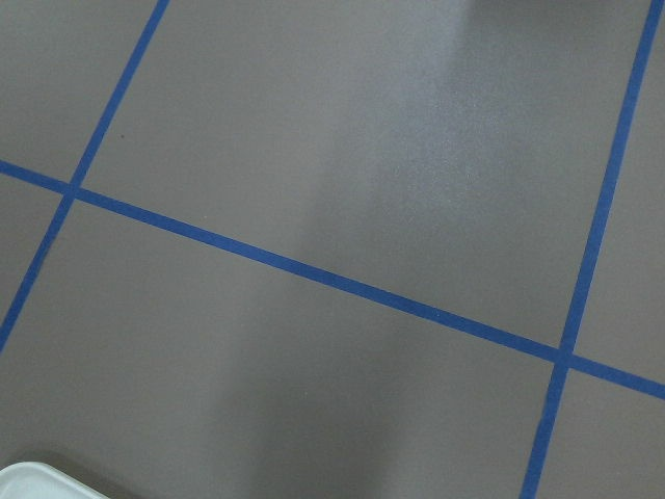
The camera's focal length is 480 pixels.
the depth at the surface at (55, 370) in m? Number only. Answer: 0.363
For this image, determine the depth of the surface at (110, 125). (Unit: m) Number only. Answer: 0.402
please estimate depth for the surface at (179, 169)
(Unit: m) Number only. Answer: 0.390
